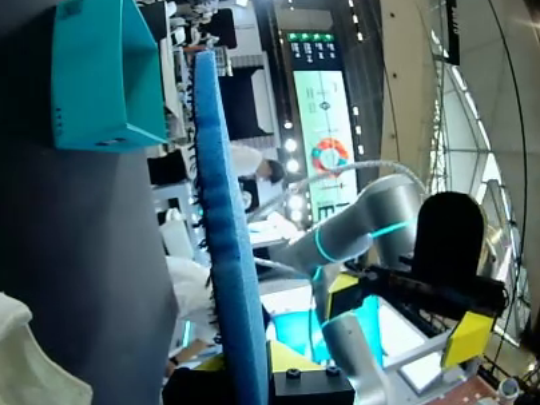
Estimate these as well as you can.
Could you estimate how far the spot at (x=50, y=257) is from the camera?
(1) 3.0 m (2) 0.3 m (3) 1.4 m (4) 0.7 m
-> 2
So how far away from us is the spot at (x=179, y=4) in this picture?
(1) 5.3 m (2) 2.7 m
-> 1
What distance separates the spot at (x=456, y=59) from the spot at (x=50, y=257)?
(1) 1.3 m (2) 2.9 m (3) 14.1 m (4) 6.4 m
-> 4
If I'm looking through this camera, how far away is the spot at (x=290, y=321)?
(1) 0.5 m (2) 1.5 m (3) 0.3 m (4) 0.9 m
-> 2
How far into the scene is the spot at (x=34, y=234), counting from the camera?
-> 0.3 m.
